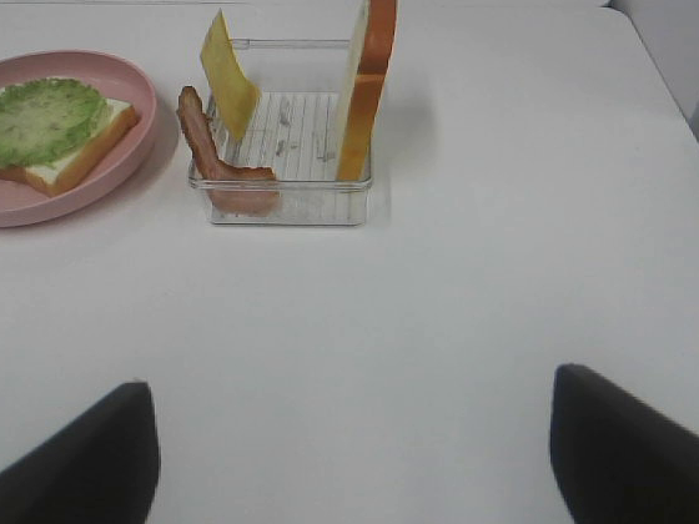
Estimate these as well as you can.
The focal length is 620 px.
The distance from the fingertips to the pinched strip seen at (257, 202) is 0.35 m.
